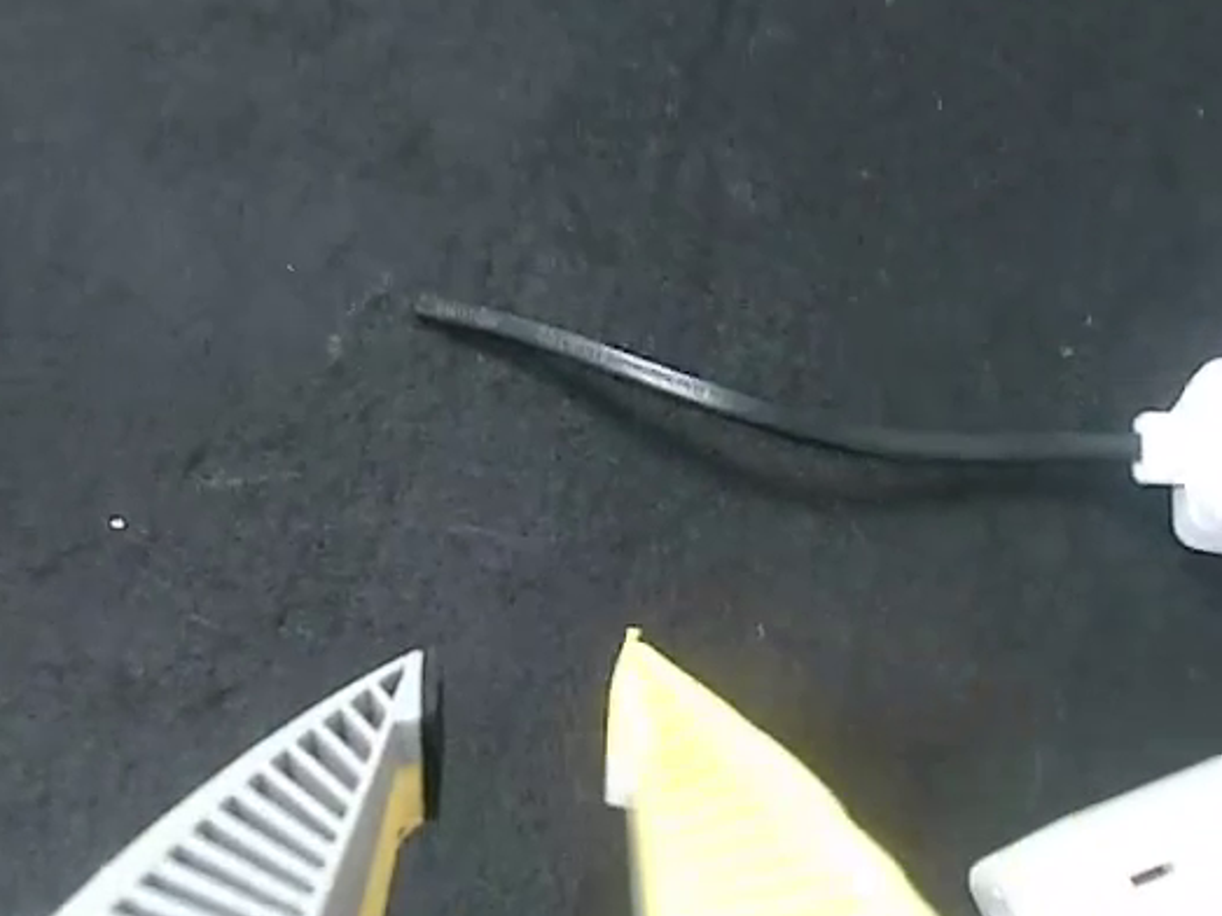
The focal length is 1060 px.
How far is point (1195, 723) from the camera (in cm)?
16.8
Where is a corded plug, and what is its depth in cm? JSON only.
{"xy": [1199, 447], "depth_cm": 16.4}
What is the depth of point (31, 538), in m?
0.199
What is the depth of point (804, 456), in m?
0.189
